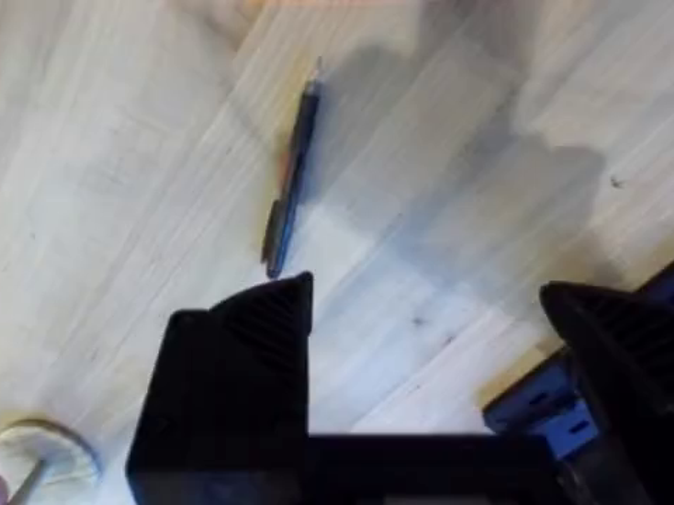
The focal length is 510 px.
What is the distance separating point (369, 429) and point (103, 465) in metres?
0.259

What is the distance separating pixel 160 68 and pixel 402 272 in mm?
198

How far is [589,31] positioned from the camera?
275mm

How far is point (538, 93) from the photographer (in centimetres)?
29.0

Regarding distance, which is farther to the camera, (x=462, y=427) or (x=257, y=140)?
(x=462, y=427)

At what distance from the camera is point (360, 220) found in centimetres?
33.3

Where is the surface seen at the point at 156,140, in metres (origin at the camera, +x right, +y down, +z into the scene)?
(-0.114, -0.071, 0.320)

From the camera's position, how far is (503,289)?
0.345 meters

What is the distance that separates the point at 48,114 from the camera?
1.047 ft

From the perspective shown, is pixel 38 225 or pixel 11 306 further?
pixel 11 306

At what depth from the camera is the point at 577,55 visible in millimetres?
280

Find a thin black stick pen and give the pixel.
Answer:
[291, 171]

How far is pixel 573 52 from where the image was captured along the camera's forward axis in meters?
0.280

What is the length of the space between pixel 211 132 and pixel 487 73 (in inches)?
6.49

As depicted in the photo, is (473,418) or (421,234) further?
(473,418)

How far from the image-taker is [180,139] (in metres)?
0.318

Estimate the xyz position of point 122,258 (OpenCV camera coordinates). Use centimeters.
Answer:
(-15.4, 0.5, 36.2)

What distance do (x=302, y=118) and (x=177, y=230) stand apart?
4.74 inches
